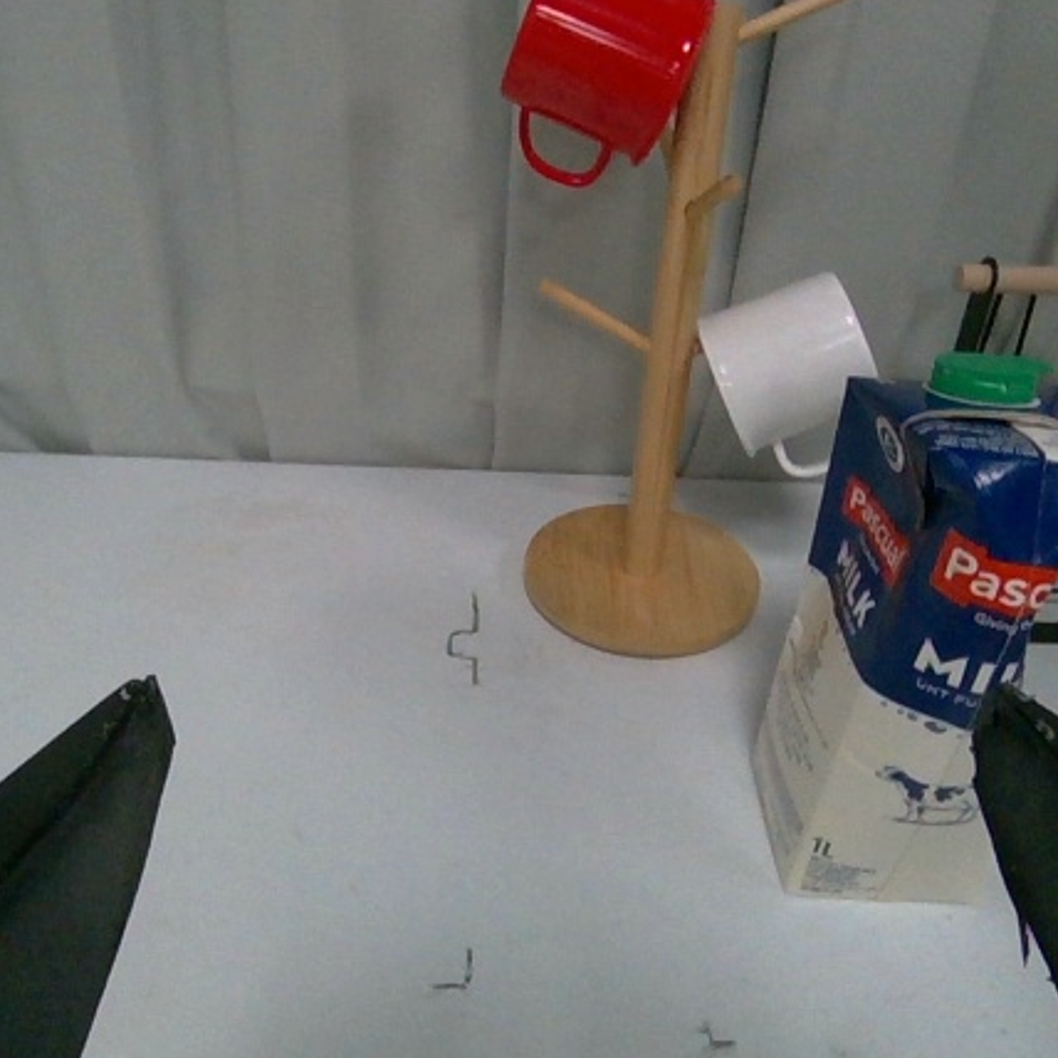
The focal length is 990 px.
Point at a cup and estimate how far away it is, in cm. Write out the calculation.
Location: (614, 33)
Endpoints: (516, 42), (678, 103)
Apparent size = √((678 − 516)² + (103 − 42)²) = 173 px
Physical size ≈ 6.6 cm
Depth = focal length × physical size / apparent size = 990 × 6.6 / 173 = 37.8 cm
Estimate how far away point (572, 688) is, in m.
0.47
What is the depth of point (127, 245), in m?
0.54
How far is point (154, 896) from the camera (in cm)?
37.1
